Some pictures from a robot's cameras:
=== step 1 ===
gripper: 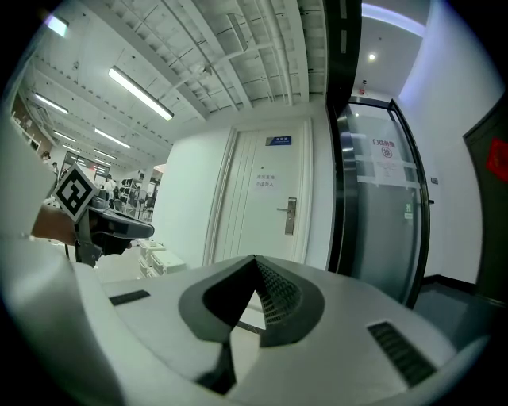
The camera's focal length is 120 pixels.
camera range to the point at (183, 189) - 5 feet.
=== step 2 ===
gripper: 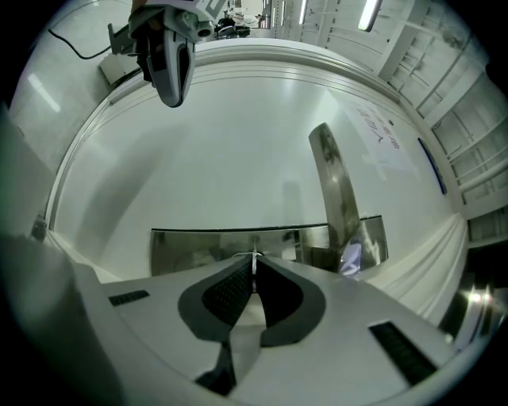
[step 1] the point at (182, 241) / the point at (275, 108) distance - 7 feet.
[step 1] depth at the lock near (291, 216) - 4 feet.
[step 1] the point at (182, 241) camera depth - 5 feet.
